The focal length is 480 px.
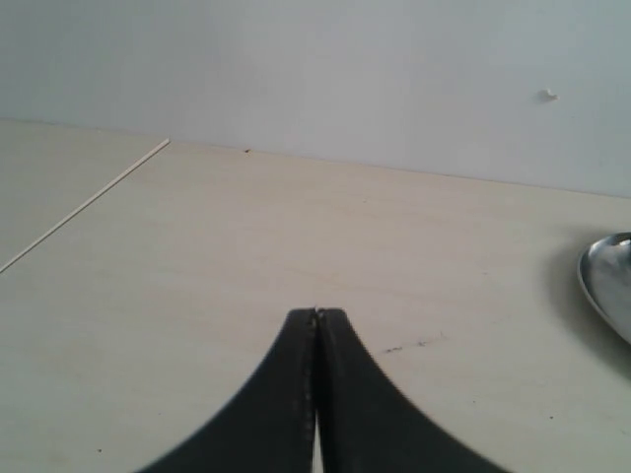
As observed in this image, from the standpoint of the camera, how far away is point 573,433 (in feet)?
1.068

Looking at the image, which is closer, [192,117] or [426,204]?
[426,204]

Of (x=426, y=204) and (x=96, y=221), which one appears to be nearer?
(x=96, y=221)

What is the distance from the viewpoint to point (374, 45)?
614 millimetres

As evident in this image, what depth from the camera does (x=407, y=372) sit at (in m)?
0.365

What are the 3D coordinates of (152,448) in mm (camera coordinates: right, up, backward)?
(-100, -145, -304)

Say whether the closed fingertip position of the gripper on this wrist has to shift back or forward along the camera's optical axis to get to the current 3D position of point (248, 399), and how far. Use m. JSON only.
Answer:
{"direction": "back", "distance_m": 0.043}

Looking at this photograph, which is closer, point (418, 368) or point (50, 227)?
point (418, 368)

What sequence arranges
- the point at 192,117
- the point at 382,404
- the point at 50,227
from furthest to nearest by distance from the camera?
the point at 192,117
the point at 50,227
the point at 382,404

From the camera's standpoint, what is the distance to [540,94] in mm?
603

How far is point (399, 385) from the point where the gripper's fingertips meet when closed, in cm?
25.9

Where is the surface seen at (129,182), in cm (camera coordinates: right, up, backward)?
(-23.4, 4.1, -62.1)

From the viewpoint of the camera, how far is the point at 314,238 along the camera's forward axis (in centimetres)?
52.3

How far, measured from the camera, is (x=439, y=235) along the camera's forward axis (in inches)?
21.24

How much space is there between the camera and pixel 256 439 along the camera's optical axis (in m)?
0.065

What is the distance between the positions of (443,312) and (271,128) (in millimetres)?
390

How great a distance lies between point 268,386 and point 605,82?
2.095ft

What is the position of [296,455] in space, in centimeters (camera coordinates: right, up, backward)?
(-0.2, -3.0, -6.1)

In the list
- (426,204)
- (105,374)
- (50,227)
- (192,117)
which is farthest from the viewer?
(192,117)

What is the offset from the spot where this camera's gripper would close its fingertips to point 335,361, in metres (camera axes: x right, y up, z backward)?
(0.002, 0.005, 0.030)

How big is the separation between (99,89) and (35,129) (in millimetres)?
131

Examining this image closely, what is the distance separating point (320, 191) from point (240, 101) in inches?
7.43

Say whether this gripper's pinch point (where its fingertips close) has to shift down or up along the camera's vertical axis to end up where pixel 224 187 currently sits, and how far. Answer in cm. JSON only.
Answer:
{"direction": "up", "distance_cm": 6.6}

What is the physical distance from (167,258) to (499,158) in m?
0.447

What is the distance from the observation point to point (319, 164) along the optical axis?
69.9 cm

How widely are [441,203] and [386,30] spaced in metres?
0.225

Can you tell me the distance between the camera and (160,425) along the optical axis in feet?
1.045
